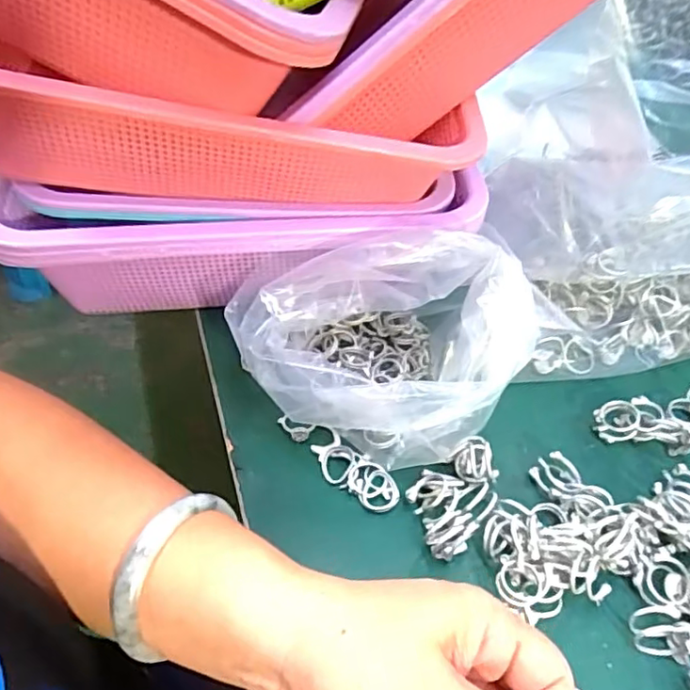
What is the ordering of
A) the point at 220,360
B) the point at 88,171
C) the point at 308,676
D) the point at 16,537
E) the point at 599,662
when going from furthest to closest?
the point at 220,360
the point at 88,171
the point at 599,662
the point at 16,537
the point at 308,676

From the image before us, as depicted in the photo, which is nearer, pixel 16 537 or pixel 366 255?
pixel 16 537

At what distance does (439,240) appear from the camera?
32.5 centimetres

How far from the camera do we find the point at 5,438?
25.5 centimetres

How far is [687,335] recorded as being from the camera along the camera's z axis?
1.379 feet

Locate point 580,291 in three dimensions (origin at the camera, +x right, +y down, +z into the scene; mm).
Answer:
(168, -38, 425)

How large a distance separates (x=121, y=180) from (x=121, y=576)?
22.1cm

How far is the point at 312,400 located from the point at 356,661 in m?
0.15

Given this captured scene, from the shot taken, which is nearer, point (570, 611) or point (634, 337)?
point (570, 611)

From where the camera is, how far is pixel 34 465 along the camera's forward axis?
0.25 m

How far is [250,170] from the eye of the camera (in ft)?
1.14

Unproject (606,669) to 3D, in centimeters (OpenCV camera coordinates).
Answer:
(12.9, 16.0, 28.0)

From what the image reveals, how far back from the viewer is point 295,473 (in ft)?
1.13

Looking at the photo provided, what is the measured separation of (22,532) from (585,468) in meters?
0.30

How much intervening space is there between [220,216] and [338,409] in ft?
0.43

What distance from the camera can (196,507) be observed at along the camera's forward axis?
0.24 m

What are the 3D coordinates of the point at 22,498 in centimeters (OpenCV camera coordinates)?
(-12.9, 6.2, 24.1)

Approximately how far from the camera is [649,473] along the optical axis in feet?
1.17

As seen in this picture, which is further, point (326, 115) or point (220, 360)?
point (220, 360)

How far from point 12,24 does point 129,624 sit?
26.8 cm

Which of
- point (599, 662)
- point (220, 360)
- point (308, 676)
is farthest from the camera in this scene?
point (220, 360)

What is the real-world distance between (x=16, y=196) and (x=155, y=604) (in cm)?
25.4

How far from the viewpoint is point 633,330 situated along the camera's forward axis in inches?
16.38
